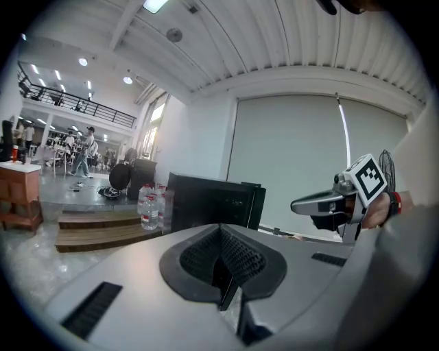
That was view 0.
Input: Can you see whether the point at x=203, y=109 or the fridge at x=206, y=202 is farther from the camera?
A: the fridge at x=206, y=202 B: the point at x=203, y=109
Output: B
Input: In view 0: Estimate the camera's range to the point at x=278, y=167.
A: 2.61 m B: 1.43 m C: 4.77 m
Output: B
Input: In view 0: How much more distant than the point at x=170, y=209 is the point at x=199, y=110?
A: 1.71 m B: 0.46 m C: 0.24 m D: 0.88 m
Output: A
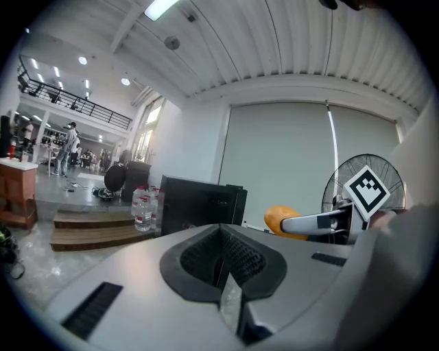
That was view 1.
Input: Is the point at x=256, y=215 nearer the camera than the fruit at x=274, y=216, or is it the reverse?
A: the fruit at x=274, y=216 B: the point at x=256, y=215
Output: A
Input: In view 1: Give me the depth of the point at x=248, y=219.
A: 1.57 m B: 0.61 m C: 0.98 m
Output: A
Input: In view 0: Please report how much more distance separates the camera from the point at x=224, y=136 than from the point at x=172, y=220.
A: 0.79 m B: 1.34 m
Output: B
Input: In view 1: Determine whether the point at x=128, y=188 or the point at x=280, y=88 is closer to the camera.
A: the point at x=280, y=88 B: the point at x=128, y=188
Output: A
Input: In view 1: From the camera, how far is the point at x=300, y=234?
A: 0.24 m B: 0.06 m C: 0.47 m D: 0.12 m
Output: D
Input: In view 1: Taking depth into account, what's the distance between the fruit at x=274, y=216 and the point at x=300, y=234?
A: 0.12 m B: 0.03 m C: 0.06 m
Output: C
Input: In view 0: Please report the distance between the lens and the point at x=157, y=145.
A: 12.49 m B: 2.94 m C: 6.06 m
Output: B
